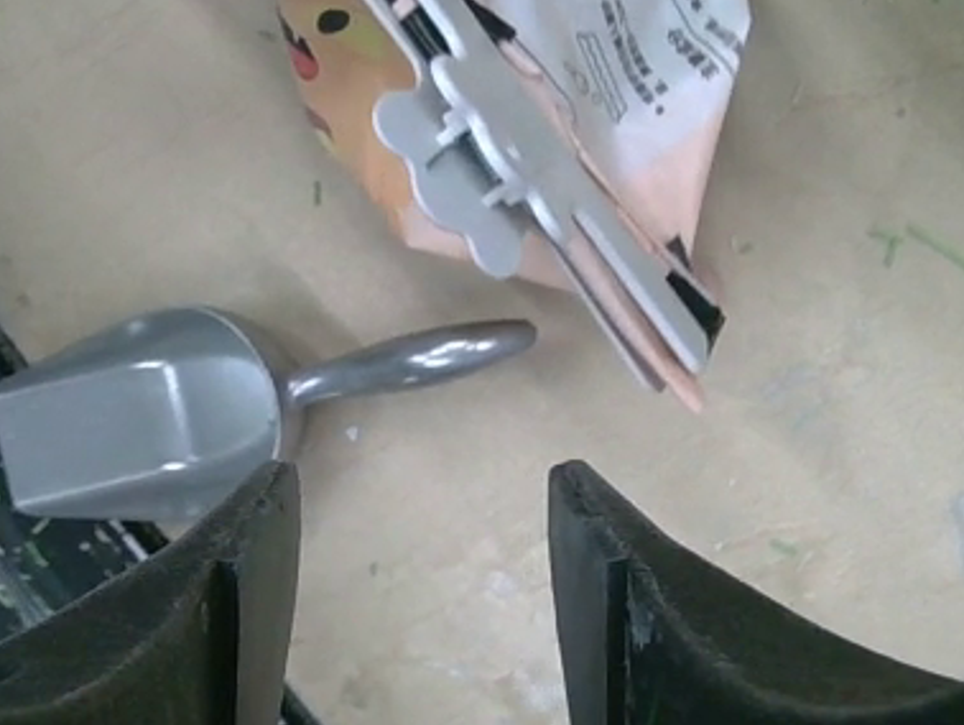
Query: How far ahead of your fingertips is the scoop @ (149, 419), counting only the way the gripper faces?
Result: 6.5 inches
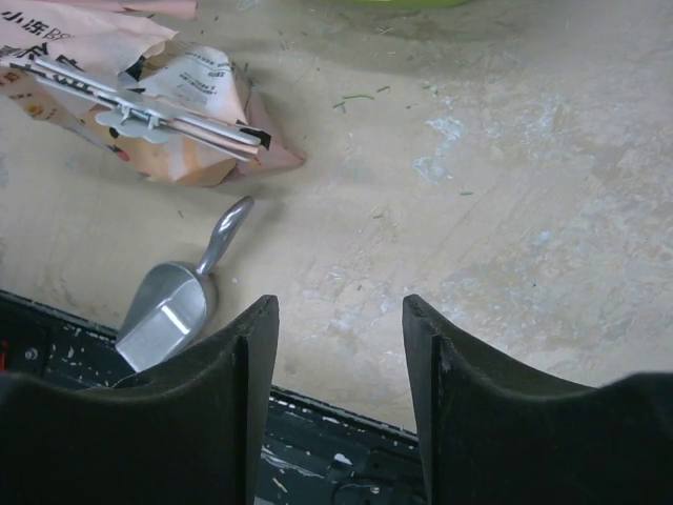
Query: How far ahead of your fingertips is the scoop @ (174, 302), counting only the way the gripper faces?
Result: 6.6 inches
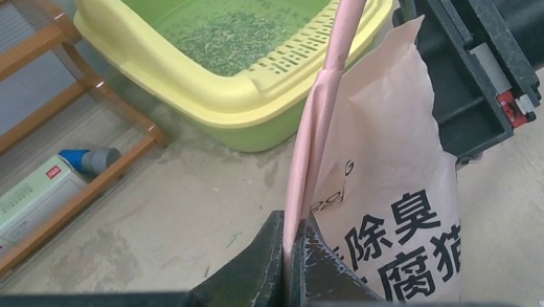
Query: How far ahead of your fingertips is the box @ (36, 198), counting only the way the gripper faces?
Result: 5.9 inches
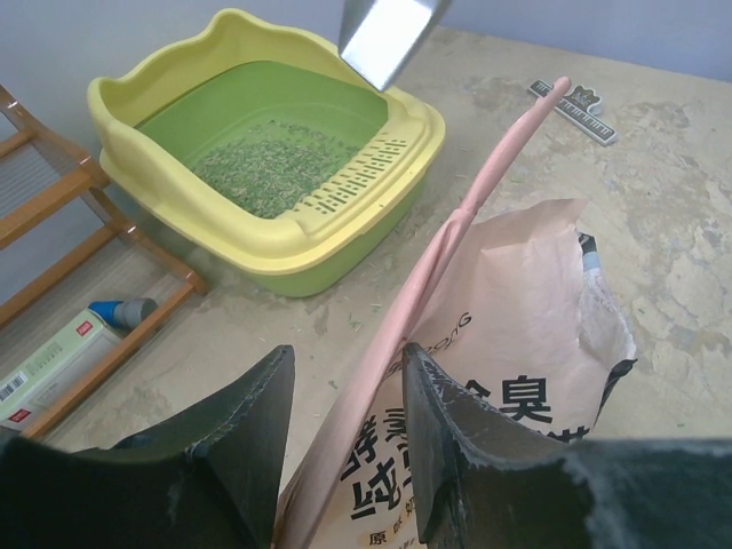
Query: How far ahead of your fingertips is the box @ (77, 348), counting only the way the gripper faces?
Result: 5.6 inches
